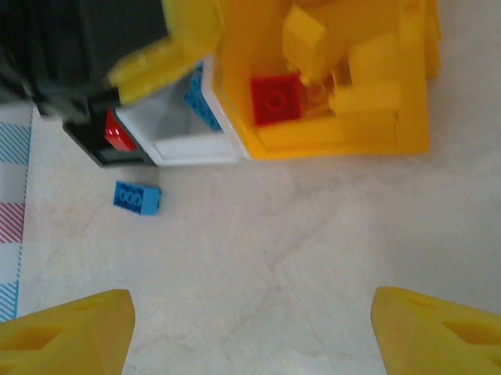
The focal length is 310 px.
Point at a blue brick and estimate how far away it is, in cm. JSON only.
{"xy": [136, 198], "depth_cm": 35.1}
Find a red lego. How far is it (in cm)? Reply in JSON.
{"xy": [275, 94], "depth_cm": 21.3}
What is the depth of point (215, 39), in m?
0.179
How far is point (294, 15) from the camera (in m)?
0.191
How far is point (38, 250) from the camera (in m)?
0.576
